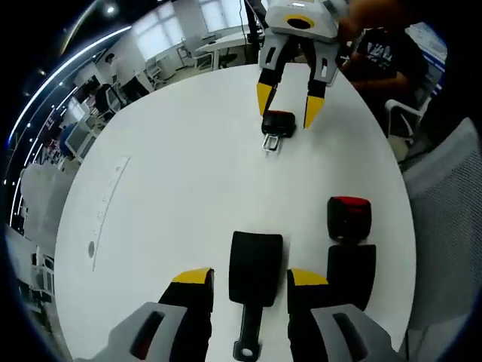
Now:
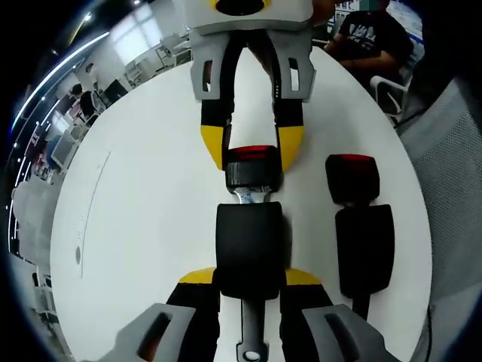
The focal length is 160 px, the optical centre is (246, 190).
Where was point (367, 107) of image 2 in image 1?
[378, 144]
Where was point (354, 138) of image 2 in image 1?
[359, 177]
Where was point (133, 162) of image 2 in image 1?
[156, 170]
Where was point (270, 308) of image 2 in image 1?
[266, 313]
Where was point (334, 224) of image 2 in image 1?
[326, 254]
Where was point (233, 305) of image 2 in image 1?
[234, 308]
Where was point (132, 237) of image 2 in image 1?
[151, 241]
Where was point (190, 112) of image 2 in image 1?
[213, 130]
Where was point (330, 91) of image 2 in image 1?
[345, 125]
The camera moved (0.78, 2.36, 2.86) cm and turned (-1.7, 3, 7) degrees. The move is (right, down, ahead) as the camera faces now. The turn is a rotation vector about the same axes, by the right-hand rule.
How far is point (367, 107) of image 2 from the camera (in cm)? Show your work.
Same point in image 1: (378, 144)
Lens distortion: too large to triangulate
Depth ≈ 18.1 cm
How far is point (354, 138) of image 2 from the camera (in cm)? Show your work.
Same point in image 1: (359, 177)
Lens distortion: too large to triangulate
Depth ≈ 16.0 cm
